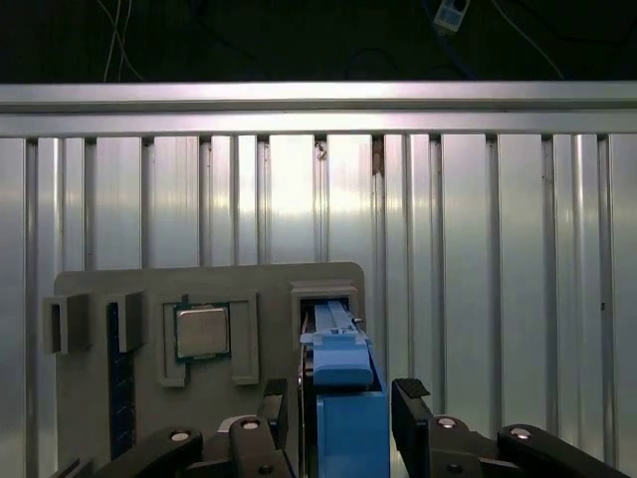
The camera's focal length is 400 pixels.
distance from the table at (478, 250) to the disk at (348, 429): 200 mm
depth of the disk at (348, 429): 112 mm
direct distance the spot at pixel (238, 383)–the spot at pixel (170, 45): 1136 mm
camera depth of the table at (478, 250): 276 mm
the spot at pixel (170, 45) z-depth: 1110 mm
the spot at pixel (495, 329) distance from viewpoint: 276 mm
